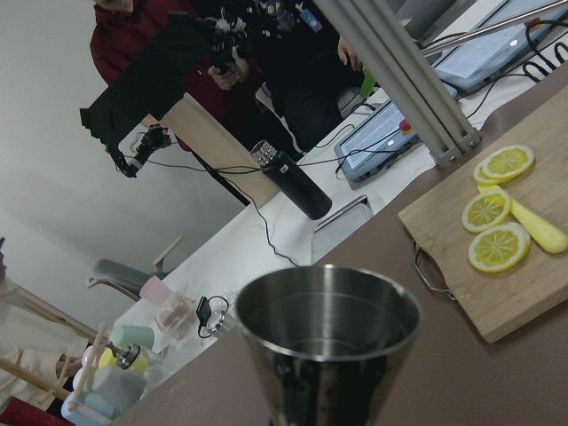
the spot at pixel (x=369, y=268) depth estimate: 23 inches.
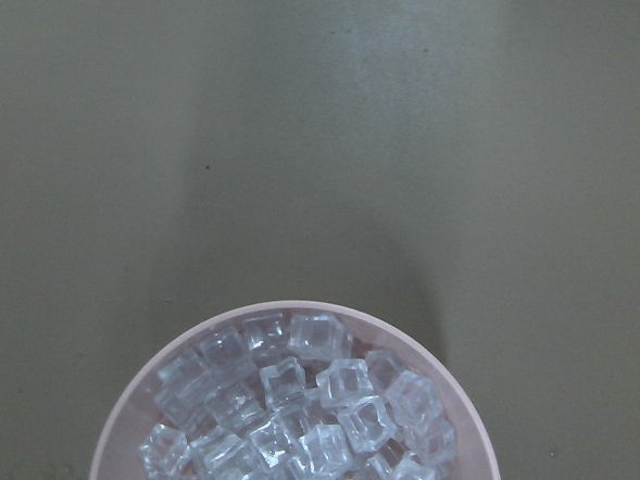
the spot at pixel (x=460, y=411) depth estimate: 10 inches.
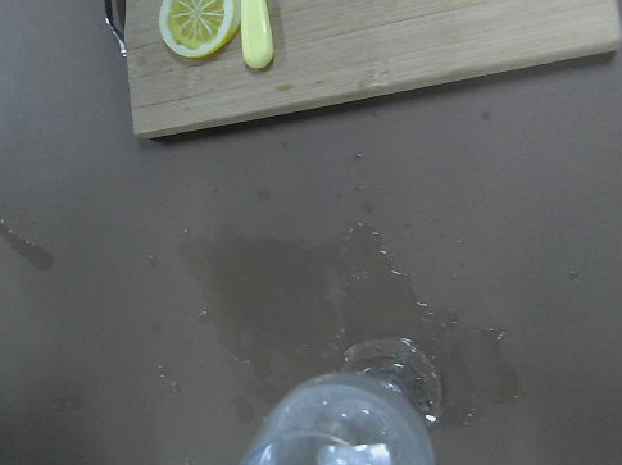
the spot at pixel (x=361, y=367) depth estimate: 16 inches.
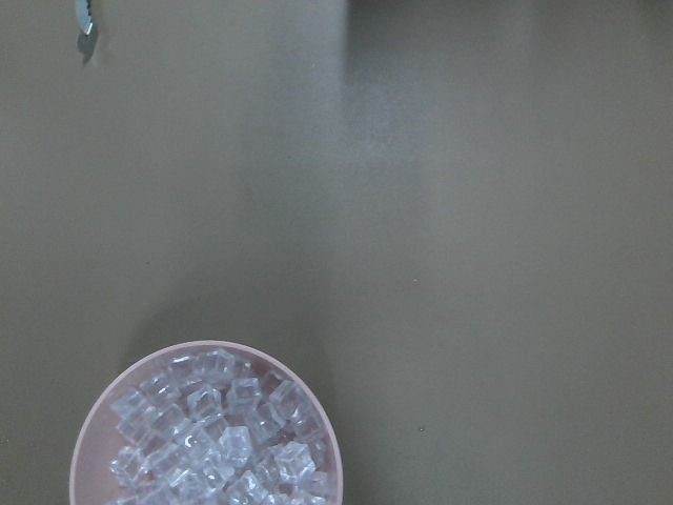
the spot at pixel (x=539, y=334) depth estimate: 18 inches.
